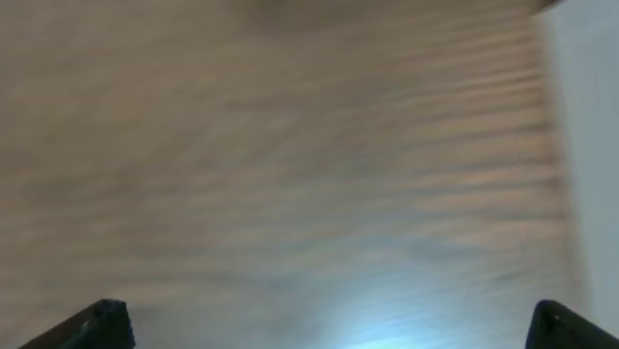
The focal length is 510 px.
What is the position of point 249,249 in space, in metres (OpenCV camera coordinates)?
(-0.033, 0.041, 0.284)

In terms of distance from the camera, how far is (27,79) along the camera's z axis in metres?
0.282

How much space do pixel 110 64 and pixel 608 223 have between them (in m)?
0.267

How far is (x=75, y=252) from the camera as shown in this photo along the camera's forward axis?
11.44 inches

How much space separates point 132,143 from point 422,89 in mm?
162

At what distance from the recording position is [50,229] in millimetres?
290

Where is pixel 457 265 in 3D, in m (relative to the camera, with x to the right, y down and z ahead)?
(0.081, 0.049, 0.278)

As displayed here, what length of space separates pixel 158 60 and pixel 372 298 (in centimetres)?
17.6

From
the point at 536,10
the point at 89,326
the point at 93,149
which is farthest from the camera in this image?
the point at 93,149

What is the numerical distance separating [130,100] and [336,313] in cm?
16.4

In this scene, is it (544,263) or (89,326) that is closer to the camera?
(89,326)

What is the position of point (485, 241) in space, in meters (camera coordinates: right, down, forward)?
(0.096, 0.036, 0.276)

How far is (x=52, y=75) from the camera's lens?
11.07 inches

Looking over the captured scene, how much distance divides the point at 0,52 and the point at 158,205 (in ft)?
0.404

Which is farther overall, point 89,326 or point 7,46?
point 7,46

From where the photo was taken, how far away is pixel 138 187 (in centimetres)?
28.4

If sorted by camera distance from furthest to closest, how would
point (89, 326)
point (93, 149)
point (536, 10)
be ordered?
point (93, 149) > point (536, 10) > point (89, 326)

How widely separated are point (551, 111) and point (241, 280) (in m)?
0.192

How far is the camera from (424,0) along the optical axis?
0.872 feet

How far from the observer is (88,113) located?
0.282 metres

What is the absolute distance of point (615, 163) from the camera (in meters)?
0.218

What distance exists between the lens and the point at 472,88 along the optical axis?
0.881ft
